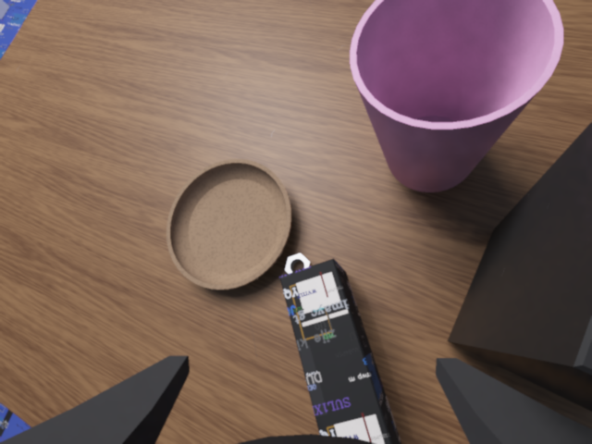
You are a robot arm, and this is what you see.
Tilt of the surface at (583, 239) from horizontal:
90 degrees
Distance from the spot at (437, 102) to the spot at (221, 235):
185 millimeters
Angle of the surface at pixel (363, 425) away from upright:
90 degrees
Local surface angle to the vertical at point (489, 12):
7 degrees
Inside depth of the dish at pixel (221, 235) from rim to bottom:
12 millimeters
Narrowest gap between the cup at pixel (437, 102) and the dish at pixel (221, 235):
73 millimeters
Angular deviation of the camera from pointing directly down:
23 degrees
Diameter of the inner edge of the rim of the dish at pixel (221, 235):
95 millimeters
